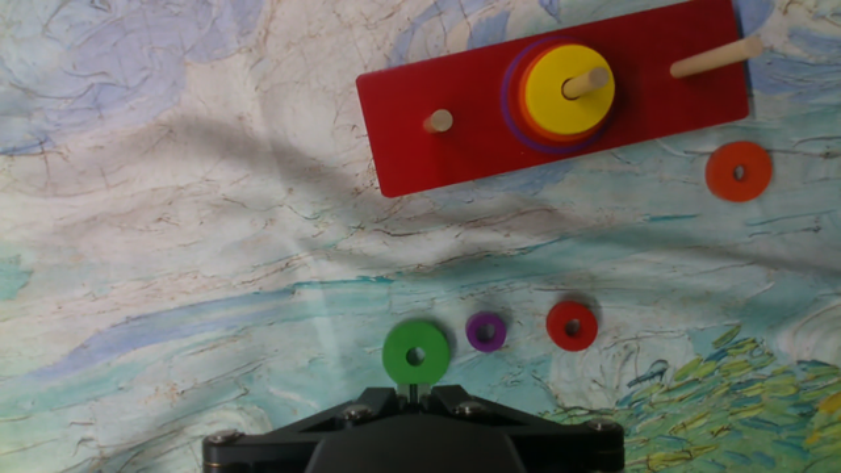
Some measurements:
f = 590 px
> One statement says the red board at x=664, y=105 is right of the image centre; another says it is left. Which should be accepted, the first or the second? Format: JSON
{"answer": "the first"}
> If I nudge the green disc at x=413, y=335 away from the orange disc at x=740, y=168, which way does it travel in the photo, right or left? Format: JSON
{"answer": "left"}
